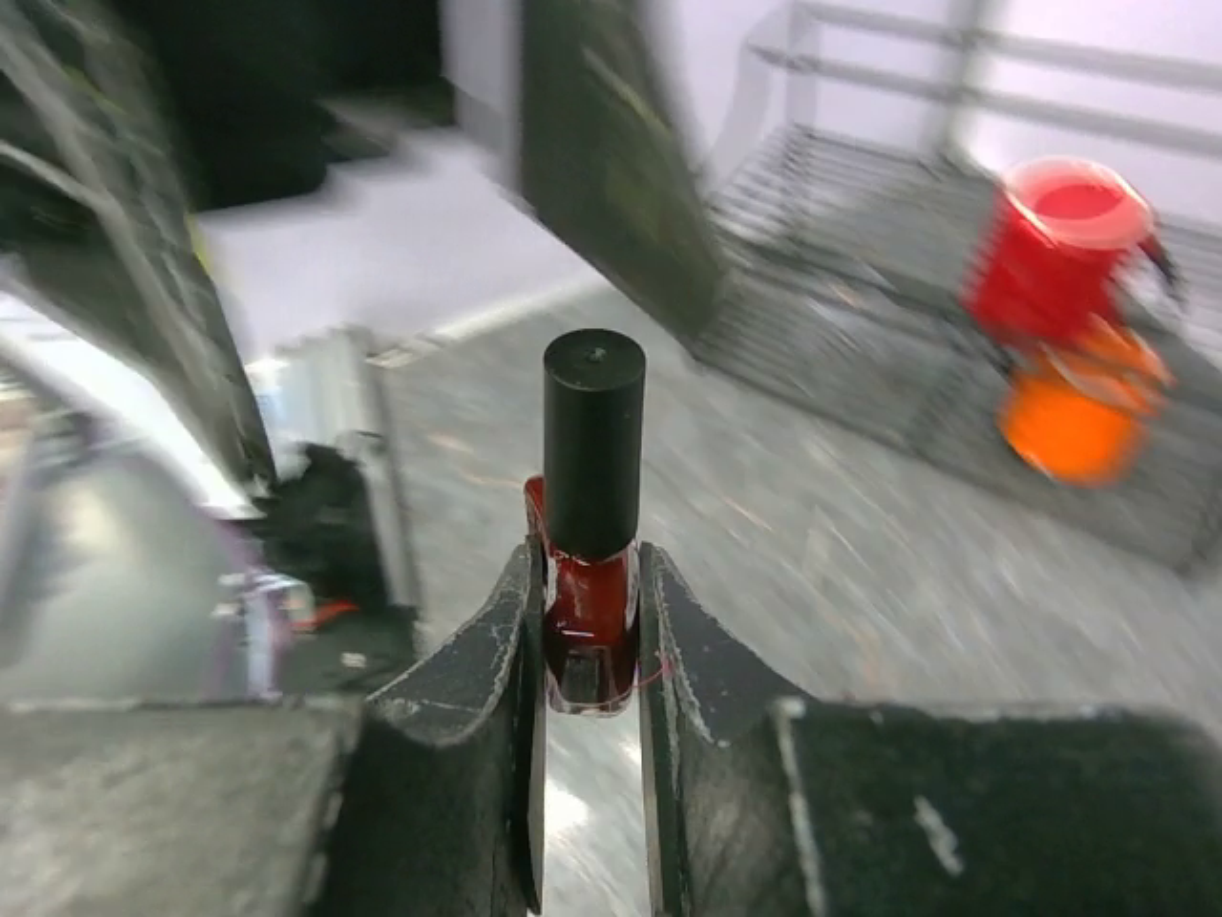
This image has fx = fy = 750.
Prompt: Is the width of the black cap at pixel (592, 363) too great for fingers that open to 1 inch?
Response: Nope.

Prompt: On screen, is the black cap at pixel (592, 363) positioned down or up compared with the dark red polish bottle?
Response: Up.

